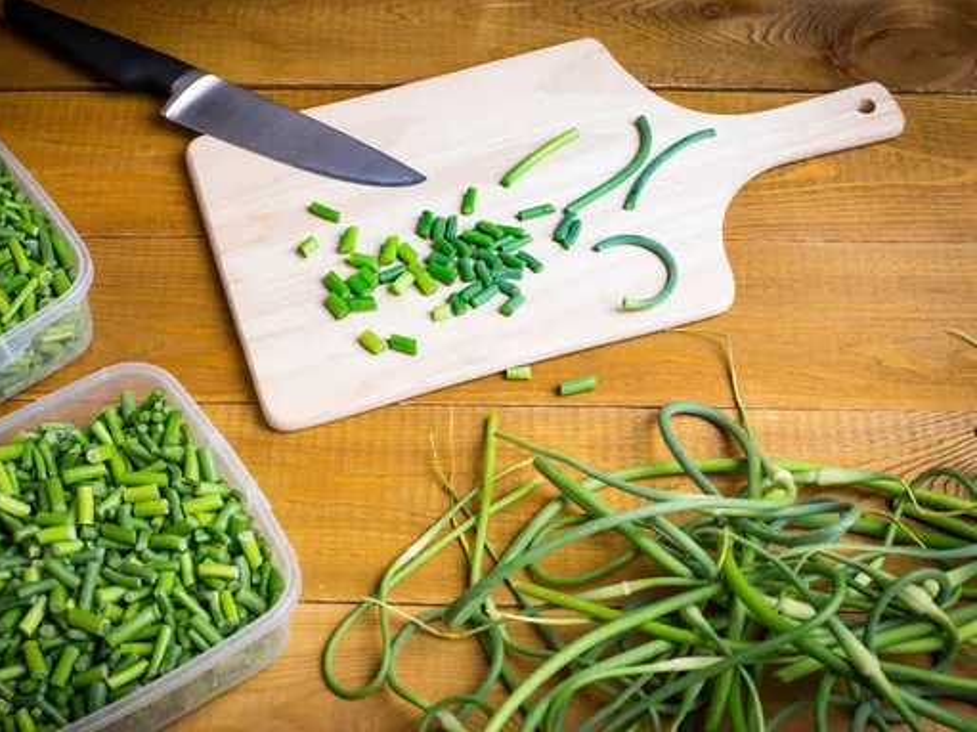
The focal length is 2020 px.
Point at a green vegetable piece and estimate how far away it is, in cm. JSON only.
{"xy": [662, 161], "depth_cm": 132.2}
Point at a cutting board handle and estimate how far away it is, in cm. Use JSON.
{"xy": [819, 127], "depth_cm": 134.7}
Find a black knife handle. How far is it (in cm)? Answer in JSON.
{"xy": [96, 48], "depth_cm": 137.5}
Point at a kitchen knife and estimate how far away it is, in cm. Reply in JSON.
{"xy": [213, 100], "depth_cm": 133.8}
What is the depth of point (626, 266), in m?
1.28
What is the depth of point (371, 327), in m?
1.26
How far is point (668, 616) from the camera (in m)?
1.15
